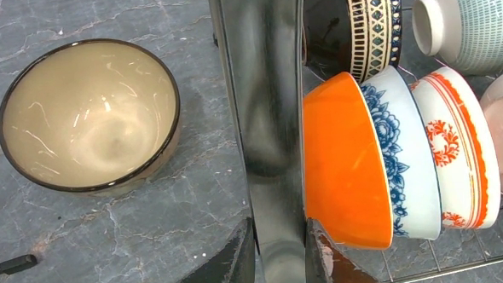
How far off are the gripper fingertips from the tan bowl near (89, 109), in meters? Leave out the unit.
0.250
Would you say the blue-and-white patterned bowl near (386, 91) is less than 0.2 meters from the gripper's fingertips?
yes
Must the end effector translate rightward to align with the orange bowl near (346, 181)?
yes
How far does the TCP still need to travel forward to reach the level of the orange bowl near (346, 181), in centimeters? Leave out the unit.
4.4
